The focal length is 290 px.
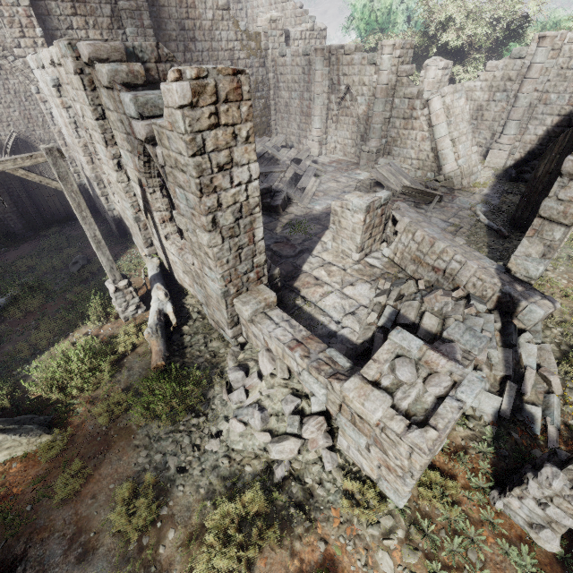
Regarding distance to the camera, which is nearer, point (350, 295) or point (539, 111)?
point (350, 295)

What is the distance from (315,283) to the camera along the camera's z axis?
8.95m

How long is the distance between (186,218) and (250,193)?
4.73ft

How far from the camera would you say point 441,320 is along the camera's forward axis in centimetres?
673

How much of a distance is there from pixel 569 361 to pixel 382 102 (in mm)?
14999

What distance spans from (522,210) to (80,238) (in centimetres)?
1954

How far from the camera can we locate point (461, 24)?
707 inches

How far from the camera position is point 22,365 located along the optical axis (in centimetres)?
758

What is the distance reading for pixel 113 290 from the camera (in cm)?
803

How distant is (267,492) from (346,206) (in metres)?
7.62

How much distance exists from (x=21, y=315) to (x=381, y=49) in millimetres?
19566

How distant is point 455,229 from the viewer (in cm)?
1134

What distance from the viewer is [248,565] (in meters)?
3.97

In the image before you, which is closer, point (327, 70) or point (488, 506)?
point (488, 506)

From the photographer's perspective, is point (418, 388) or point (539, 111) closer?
point (418, 388)

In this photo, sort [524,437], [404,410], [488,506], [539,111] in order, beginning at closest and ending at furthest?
[404,410] → [488,506] → [524,437] → [539,111]

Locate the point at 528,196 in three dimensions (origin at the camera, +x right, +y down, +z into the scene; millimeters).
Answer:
(8717, -3239, 10312)

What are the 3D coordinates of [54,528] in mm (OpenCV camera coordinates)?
(-3747, 3906, 4621)

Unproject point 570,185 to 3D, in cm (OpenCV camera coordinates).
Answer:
(660, -234, 665)

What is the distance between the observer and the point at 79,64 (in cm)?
704

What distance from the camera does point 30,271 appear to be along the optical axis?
12.0 m

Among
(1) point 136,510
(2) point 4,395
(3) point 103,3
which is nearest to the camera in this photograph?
(1) point 136,510

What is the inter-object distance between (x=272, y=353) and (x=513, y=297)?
19.2 ft
